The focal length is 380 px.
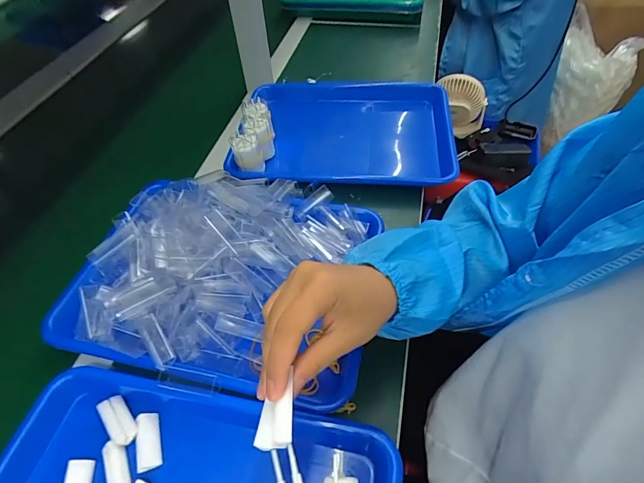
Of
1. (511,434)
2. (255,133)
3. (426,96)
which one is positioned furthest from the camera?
(426,96)

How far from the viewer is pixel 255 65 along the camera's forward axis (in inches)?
37.24

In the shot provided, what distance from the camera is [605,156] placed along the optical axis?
10.76 inches

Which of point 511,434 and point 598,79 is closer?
point 511,434

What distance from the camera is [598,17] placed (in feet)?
4.34

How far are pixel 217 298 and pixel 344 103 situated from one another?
43.5cm

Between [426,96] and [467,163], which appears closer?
[426,96]

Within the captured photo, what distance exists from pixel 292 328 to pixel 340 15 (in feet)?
2.81

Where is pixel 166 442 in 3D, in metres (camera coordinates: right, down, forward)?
(-0.142, 0.183, 0.350)

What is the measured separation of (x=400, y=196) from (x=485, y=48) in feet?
2.64

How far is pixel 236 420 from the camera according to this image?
1.169ft

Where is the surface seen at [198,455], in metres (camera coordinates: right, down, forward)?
(-0.110, 0.191, 0.343)

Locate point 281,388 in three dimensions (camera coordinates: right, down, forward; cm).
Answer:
(-2.5, 8.9, 23.4)

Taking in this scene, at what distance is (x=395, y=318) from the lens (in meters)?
0.30

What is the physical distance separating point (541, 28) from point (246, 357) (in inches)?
45.33

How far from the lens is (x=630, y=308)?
0.22m

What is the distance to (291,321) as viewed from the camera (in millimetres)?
238

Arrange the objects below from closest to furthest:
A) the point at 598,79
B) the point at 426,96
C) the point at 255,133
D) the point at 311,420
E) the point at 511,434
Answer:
the point at 511,434 < the point at 311,420 < the point at 255,133 < the point at 426,96 < the point at 598,79

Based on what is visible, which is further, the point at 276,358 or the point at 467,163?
the point at 467,163

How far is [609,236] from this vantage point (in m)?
0.24

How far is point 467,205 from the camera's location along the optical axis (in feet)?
1.36

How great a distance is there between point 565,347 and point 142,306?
370mm

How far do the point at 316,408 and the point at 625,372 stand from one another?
0.753 ft
